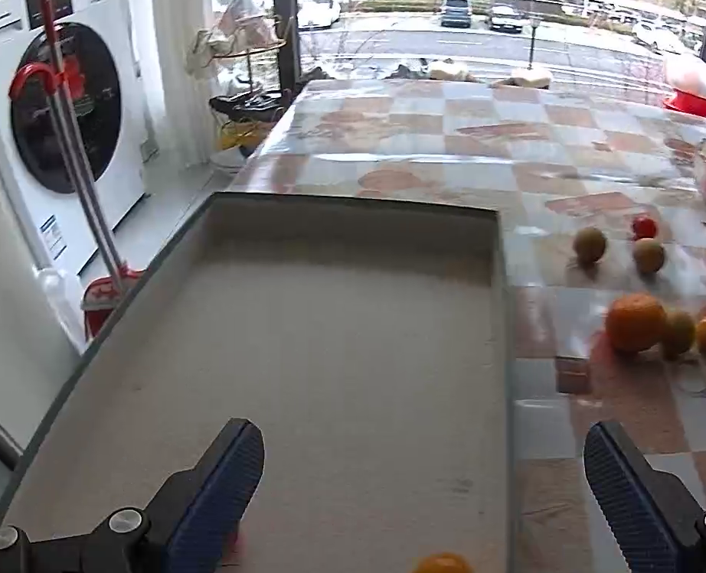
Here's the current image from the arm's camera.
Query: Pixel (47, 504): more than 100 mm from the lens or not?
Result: Yes
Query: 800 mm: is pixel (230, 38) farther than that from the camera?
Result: Yes
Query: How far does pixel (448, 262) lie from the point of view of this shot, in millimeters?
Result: 315
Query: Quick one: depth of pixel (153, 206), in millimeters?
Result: 1622
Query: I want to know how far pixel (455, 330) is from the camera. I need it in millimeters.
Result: 266
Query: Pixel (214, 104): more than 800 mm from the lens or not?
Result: Yes
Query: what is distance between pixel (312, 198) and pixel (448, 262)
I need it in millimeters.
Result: 105
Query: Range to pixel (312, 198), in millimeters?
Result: 330
